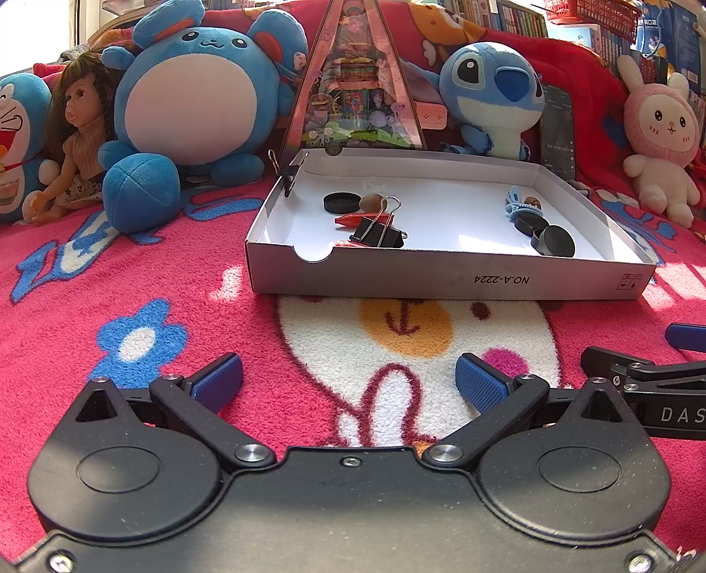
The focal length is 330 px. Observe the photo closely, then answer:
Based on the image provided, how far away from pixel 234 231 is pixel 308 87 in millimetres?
190

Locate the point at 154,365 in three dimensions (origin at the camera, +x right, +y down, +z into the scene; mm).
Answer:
(-100, 45, 143)

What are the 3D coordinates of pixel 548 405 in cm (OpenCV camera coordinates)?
(6.0, 3.9, 8.1)

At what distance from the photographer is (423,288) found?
182mm

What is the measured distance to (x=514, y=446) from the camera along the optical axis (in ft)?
0.187

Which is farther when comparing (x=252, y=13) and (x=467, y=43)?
(x=467, y=43)

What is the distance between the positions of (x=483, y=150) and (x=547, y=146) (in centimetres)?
15.6

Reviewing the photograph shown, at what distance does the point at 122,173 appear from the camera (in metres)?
0.220

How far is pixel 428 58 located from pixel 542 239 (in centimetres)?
32.1

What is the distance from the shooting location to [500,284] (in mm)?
180

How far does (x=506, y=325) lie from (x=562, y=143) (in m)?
0.409

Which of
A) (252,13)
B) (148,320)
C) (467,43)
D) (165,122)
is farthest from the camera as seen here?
(467,43)

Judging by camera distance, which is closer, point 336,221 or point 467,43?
point 336,221

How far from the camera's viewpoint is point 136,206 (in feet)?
0.751

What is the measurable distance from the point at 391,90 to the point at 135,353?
344mm

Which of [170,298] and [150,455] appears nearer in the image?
[150,455]

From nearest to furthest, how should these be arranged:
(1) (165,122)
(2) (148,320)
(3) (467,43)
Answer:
1. (2) (148,320)
2. (1) (165,122)
3. (3) (467,43)

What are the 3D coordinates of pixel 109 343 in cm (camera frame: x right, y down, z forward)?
(-13.8, 3.8, 14.9)

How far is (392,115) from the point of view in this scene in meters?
0.337

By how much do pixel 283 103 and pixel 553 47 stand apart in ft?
1.454

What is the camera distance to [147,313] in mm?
170

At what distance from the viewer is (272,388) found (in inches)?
5.46

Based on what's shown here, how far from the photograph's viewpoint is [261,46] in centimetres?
30.7
